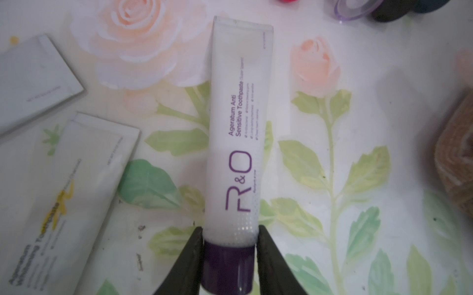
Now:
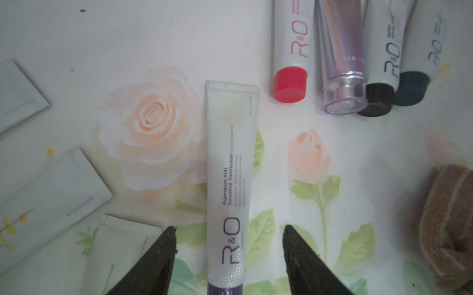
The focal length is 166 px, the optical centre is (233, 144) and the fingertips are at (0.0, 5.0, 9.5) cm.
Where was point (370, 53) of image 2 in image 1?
out of view
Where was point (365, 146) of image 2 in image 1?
[381, 60]
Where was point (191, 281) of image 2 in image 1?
[174, 194]
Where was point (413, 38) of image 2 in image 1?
out of view
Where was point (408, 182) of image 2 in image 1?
[433, 104]
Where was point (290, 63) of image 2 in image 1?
out of view
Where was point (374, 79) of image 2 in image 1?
out of view
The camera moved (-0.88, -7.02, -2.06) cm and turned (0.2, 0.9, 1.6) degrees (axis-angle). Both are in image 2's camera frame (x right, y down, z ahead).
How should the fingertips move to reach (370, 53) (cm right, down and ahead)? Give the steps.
Same point in image 1: out of view, so can't triangulate
Estimated depth ~ 15.1 cm
Right of the camera ~ 12.6 cm
Down from the camera ~ -7.8 cm
From the fingertips = (right, down, depth) - fingertips = (12.6, -7.8, 15.1) - (0.0, 5.0, 9.5) = (12.6, -12.8, 5.6) cm
Between the fingers? no
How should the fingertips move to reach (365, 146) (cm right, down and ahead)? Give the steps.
Same point in image 1: (381, 60)
Lens distortion: small
Without the rotation = (381, 60) rotated by (-0.2, -0.9, -1.6) degrees = (374, 58)
Parallax in y = 58 - 146 = -88 px
Pixels from centre = 58 - 144 = -86 px
Depth = (focal length * move down - pixels from centre * move ahead) / parallax = (166 * (-7.02) - (-86) * (-2.06)) / (-88) = (-1165.32 - 177.16) / (-88) = -1342.48 / (-88) = 15.3 cm
Right of the camera = (x - centre x) * depth / focal length = (365 - 233) * 15.3 / 166 = 12.2 cm
Down from the camera = (y - centre y) * depth / focal length = (146 - 144) * 15.3 / 166 = 0.2 cm
From the fingertips = (right, down, depth) - fingertips = (12.2, 0.2, 15.3) - (0.0, 5.0, 9.5) = (12.2, -4.8, 5.8) cm
Between the fingers? no
